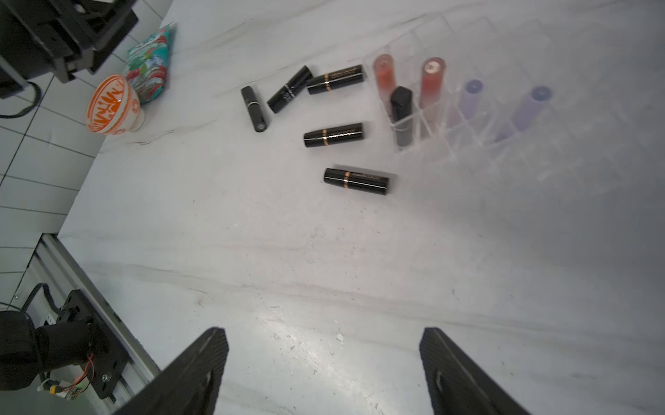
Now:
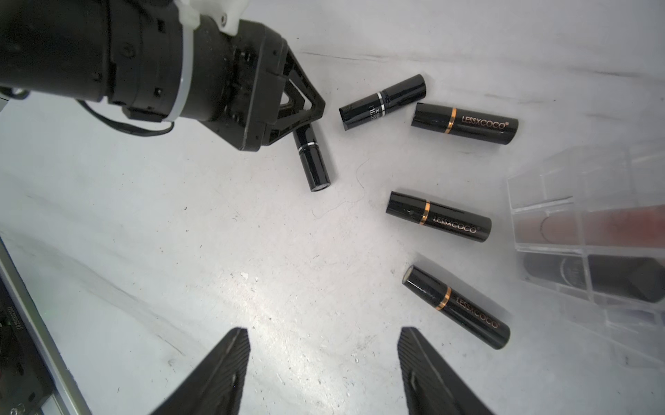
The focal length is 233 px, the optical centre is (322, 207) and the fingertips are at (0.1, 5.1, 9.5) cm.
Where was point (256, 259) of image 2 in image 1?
[240, 212]
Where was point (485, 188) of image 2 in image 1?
[361, 111]
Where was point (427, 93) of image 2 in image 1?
[313, 74]
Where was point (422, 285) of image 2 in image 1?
[332, 176]
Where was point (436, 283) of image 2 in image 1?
[340, 171]
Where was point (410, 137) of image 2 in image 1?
[313, 101]
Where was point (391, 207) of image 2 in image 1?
[306, 141]
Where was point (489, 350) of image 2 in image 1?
[385, 198]
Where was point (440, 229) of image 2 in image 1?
[339, 142]
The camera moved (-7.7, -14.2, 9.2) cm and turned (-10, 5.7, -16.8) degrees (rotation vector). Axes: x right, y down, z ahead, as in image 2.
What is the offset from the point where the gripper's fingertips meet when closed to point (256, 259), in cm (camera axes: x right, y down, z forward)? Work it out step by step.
In image 1: (240, 212)
Lens distortion: small
With the camera's turn undone = (240, 212) rotated by (10, -5.7, 16.8) degrees = (219, 142)
Shift in y = 142 − 259 = -117 px
Pixels from centre = 142 − 207 = -65 px
Depth = (focal length × move down − pixels from centre × move ahead) / shift = (233 × (-14.2) − (-65) × 9.2) / (-117) = (-3308.6 − (-598)) / (-117) = -2710.6 / (-117) = 23.2 cm
Right of the camera ≈ -6.6 cm
Down from the camera ≈ 4.8 cm
Offset = (right, down, depth) − fingertips = (-6.6, 4.8, 23.2) − (0.1, 5.1, 9.5) = (-6.7, -0.3, 13.7) cm
Between the fingers? no
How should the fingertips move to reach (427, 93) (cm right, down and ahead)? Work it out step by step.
In image 1: (313, 74)
Lens distortion: small
With the camera's turn undone = (313, 74) rotated by (10, -5.7, 16.8) degrees = (338, 14)
Shift in x = 338 − 427 = -89 px
Pixels from centre = 338 − 322 = 16 px
Depth = (focal length × move right − pixels from centre × move ahead) / shift = (233 × (-7.7) − 16 × 9.2) / (-89) = (-1794.1 − 147.2) / (-89) = -1941.3 / (-89) = 21.8 cm
Right of the camera ≈ 9.8 cm
Down from the camera ≈ -10.0 cm
Offset = (right, down, depth) − fingertips = (9.8, -10.0, 21.8) − (0.1, 5.1, 9.5) = (9.7, -15.1, 12.3) cm
Between the fingers? no
